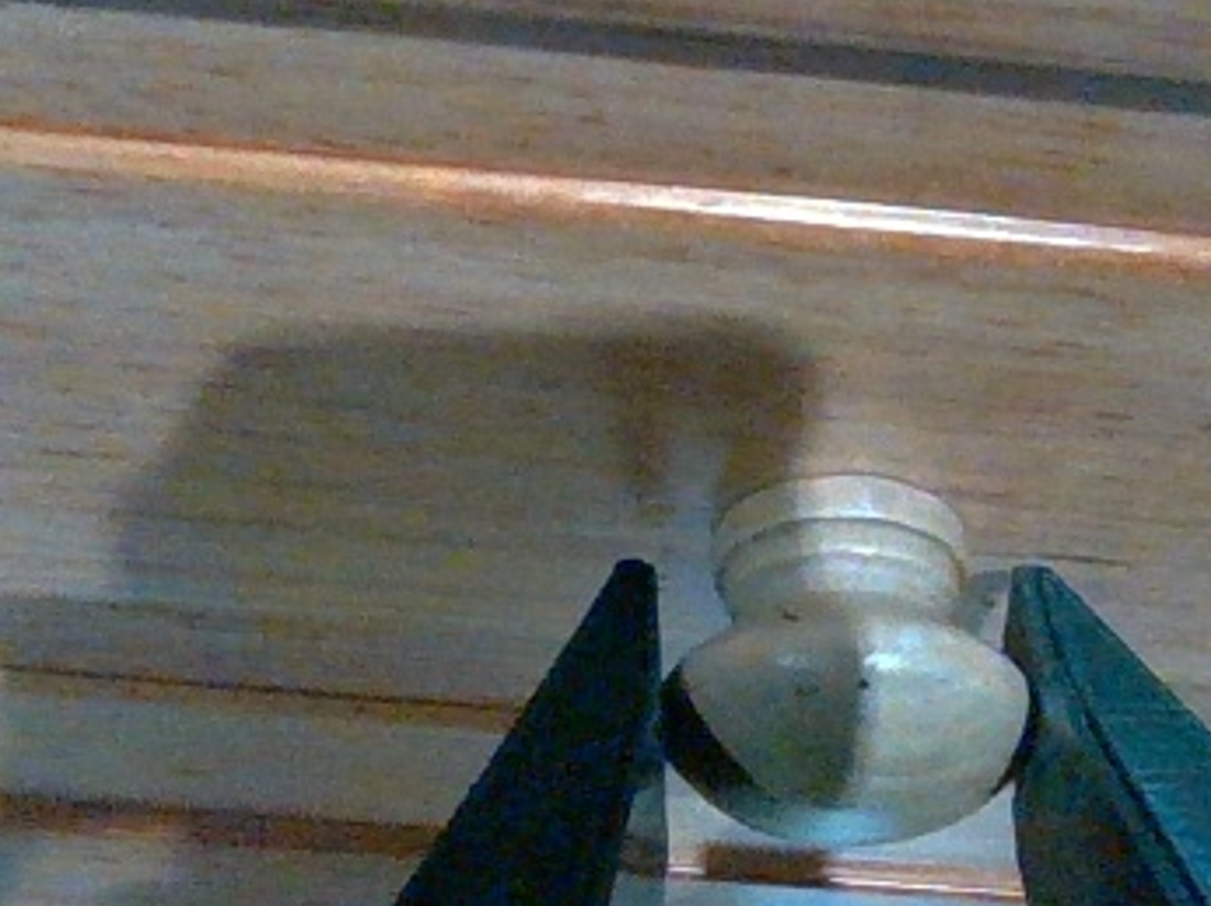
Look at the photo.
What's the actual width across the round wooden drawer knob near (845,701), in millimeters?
It measures about 20 mm.
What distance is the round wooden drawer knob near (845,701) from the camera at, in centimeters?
It's 8.3 cm away.
